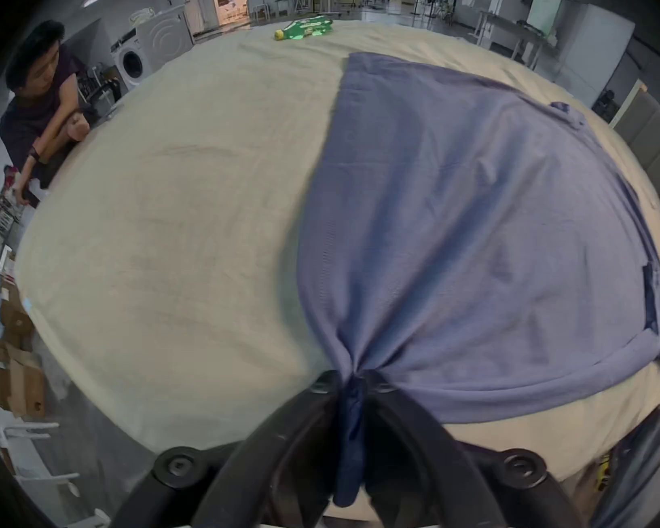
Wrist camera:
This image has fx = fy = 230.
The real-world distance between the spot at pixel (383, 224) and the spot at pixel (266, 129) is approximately 15 cm.
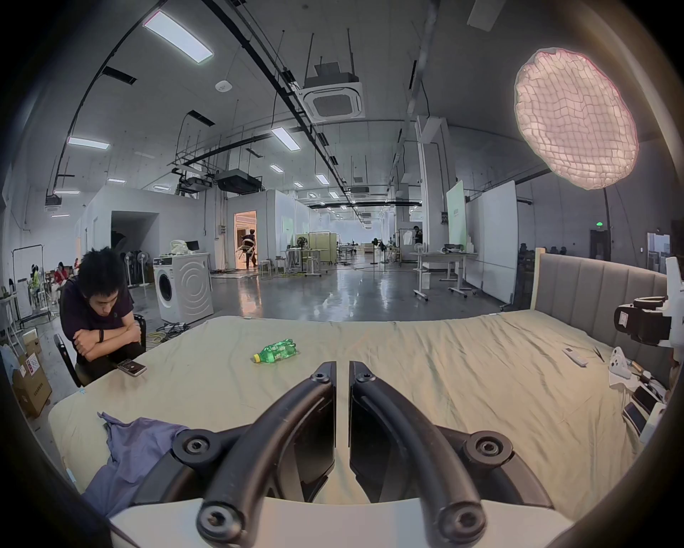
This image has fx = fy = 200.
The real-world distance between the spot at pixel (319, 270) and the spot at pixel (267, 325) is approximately 496 cm.
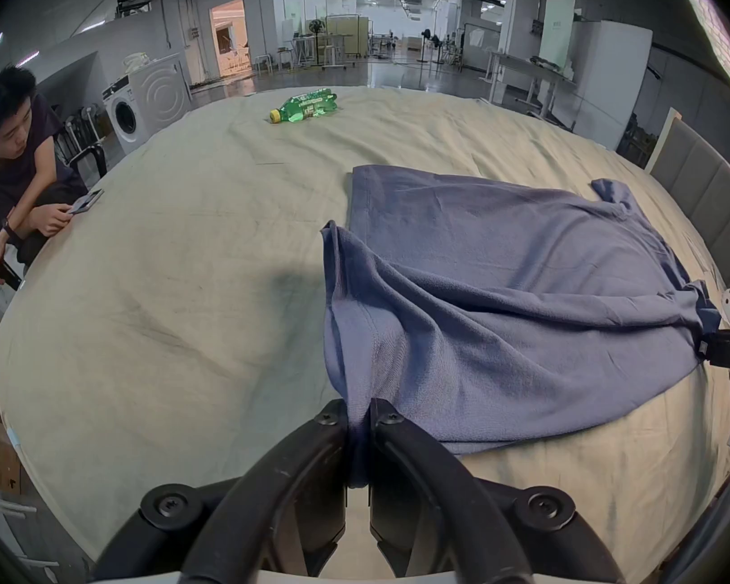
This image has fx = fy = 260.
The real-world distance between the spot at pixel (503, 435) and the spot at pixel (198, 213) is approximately 38 cm.
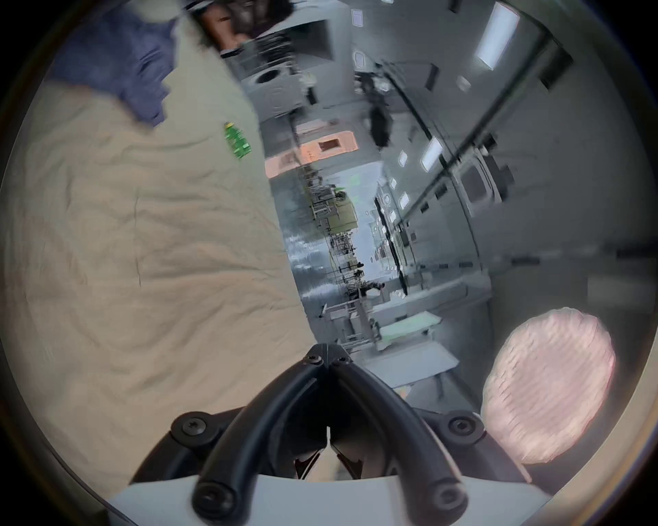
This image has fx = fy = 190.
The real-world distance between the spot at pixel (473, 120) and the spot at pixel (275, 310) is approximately 506 cm.
